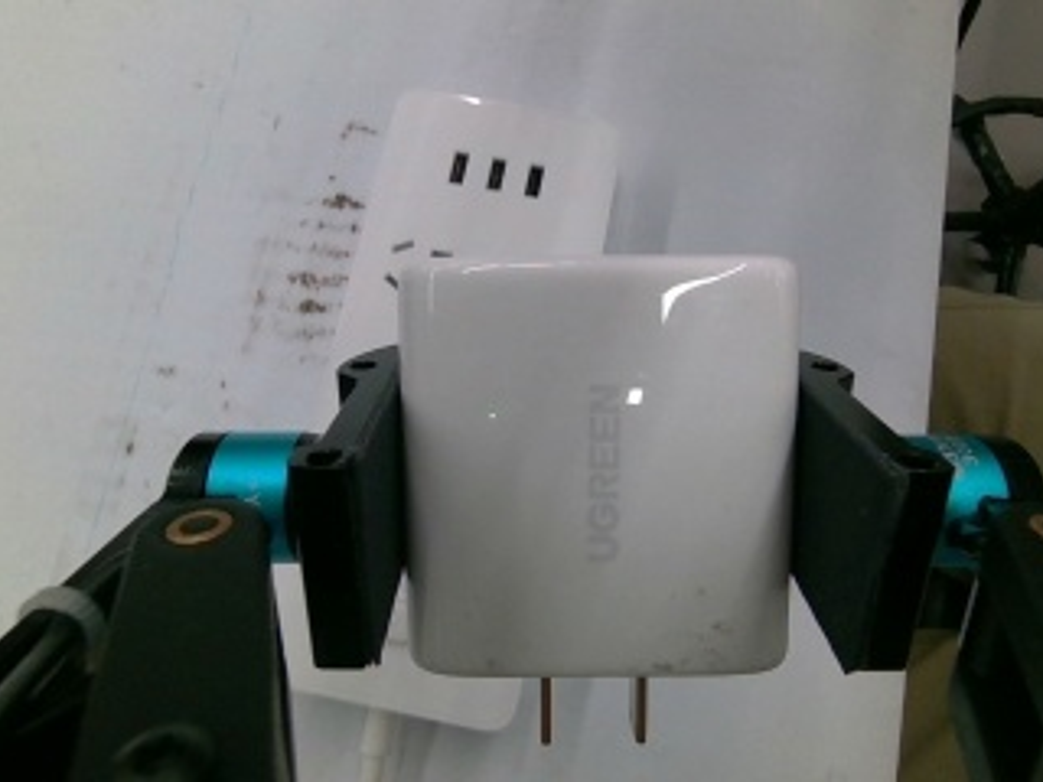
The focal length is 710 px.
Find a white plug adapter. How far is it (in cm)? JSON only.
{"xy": [598, 369], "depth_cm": 8.6}
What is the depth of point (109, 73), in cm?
30.0
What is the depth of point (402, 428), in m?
0.092
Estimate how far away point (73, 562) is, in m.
0.258
